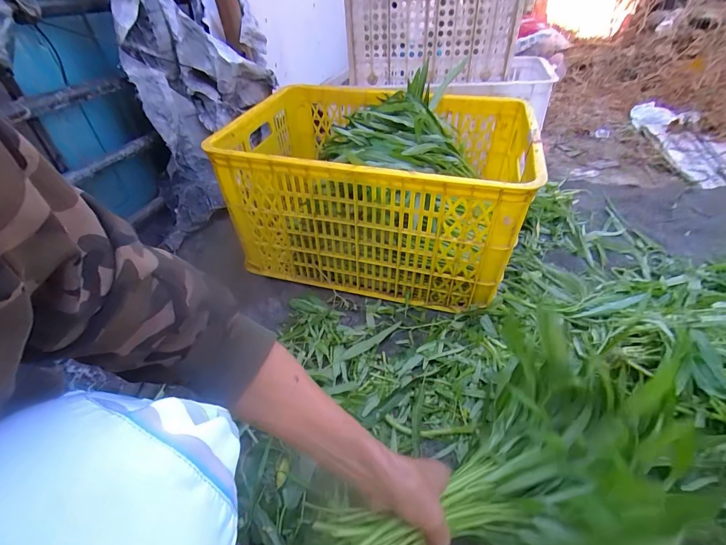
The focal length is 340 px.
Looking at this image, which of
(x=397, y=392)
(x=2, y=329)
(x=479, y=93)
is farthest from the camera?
(x=479, y=93)

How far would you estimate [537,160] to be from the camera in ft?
1.865

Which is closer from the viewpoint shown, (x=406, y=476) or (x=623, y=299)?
(x=406, y=476)

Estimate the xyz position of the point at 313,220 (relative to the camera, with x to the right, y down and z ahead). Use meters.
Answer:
(-0.096, -0.101, 0.668)

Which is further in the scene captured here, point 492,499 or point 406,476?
point 492,499

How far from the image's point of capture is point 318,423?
0.320 m

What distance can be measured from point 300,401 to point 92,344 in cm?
17.5

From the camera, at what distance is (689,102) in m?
1.347

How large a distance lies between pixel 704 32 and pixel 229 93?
2.234 m

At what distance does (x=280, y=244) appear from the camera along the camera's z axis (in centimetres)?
74.1

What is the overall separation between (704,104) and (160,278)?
1.945m

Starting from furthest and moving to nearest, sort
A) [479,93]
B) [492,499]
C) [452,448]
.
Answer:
[479,93]
[452,448]
[492,499]

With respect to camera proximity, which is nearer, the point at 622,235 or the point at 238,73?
the point at 622,235

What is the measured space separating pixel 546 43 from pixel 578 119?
935 mm

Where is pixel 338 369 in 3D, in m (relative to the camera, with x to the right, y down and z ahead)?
(-0.044, 0.171, 0.608)

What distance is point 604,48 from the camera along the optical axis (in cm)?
200.9

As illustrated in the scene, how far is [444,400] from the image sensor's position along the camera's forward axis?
1.858 feet

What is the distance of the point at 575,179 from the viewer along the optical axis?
1.080m

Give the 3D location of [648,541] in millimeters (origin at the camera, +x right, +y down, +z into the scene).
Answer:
(238, 224, 286)

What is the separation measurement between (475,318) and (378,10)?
0.741 m

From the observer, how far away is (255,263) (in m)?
0.807

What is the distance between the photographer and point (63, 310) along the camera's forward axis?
0.166 meters

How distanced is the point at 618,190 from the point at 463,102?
0.615 m
